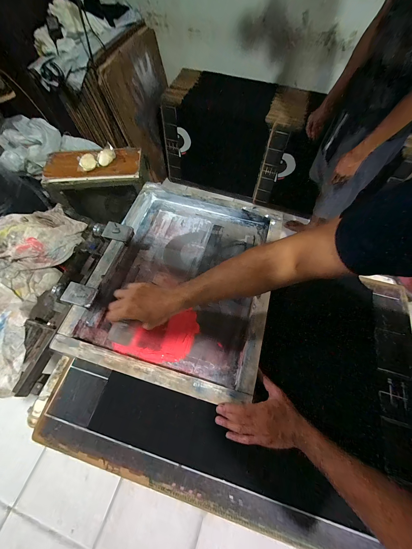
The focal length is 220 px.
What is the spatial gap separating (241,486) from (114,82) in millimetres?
1744

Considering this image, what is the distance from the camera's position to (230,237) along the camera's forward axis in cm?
69.5

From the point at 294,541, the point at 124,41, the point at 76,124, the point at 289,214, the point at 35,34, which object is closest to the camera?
the point at 294,541

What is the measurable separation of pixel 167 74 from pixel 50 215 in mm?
1816

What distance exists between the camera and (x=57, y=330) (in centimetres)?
52.1

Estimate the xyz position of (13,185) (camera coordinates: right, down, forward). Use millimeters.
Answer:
(-950, -442, 1084)

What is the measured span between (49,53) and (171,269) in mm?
1307

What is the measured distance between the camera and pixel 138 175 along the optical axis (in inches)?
42.49

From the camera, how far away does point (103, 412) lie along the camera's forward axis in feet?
1.568

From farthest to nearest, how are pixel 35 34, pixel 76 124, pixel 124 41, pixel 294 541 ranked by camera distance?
pixel 76 124 → pixel 124 41 → pixel 35 34 → pixel 294 541

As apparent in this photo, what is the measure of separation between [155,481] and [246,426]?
0.675 feet

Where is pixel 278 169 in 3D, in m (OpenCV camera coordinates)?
(0.483, -0.705, 1.472)

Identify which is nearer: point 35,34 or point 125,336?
point 125,336

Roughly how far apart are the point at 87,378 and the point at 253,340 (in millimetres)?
396

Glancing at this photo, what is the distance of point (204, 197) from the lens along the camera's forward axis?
2.363 feet

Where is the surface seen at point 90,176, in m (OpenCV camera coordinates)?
(-0.551, -0.469, 1.048)

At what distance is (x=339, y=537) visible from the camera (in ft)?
1.286

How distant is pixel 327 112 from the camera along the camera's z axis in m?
1.004

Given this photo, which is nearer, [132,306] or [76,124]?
[132,306]

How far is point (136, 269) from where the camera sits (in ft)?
2.078

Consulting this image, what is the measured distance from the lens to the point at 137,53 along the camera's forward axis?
127.1 cm

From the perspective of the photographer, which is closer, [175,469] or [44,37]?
[175,469]

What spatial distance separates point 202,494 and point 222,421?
12.7 cm
